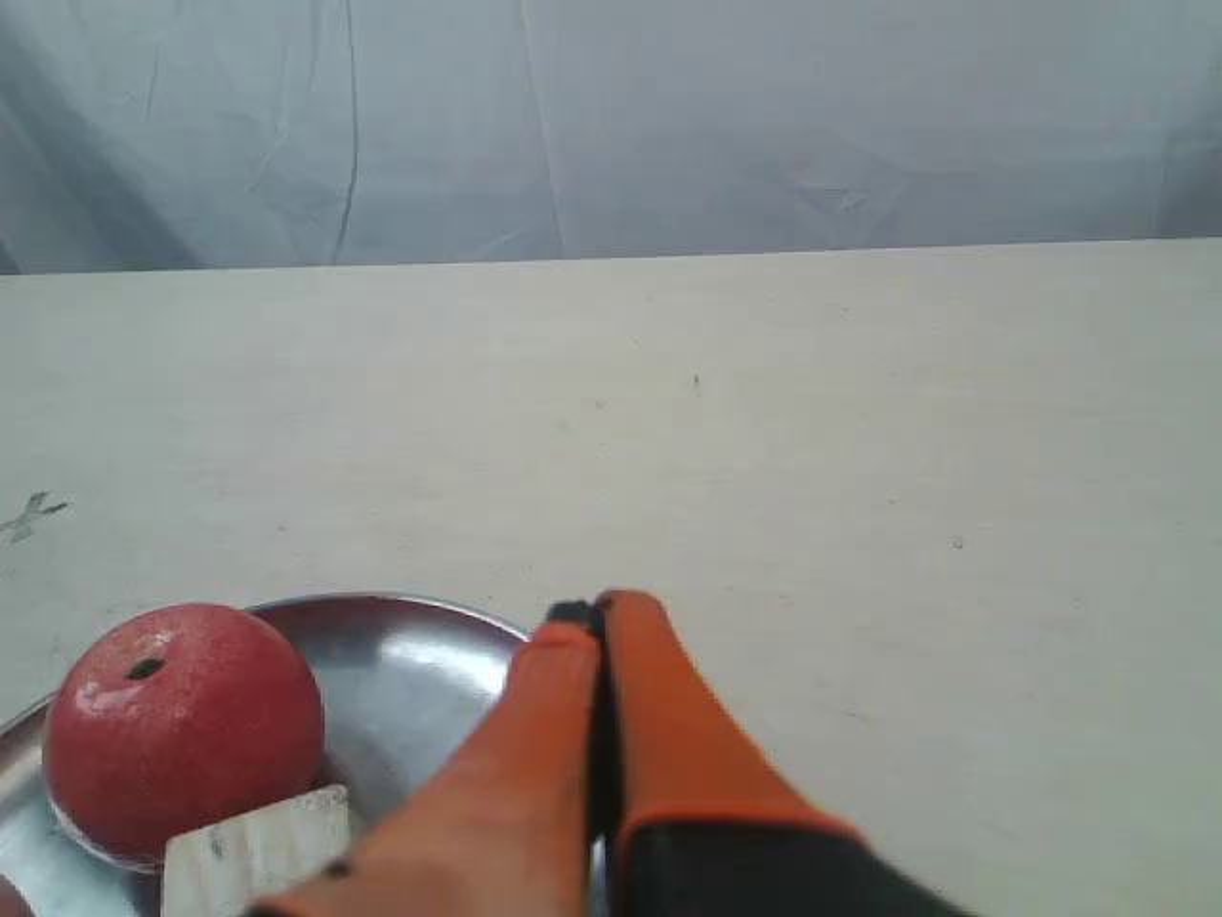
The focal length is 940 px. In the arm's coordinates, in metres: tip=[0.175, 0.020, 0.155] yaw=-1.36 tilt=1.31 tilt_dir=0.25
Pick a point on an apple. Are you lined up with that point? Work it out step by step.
Apple: pixel (182, 730)
Going straight down, the gripper lands: below the picture
Gap right in the picture ≈ -0.130 m
Gap up in the picture ≈ 0.082 m
Picture right, in the arm's axes = (cos(yaw), sin(yaw)) = (cos(-1.36), sin(-1.36)) = (0.209, -0.978)
Picture up, in the arm's axes = (-sin(yaw), cos(yaw)) = (0.978, 0.209)
Move = gap right · picture right + gap up · picture up = -0.130 · (0.209, -0.978) + 0.082 · (0.978, 0.209) = (0.053, 0.144) m
Goal = tip + move = (0.175, 0.020) + (0.053, 0.144) = (0.228, 0.164) m
Length of the move = √(0.053² + 0.144²) = 0.153 m
Lined up (within 0.02 m)? 0.153 ≥ 0.02, so no
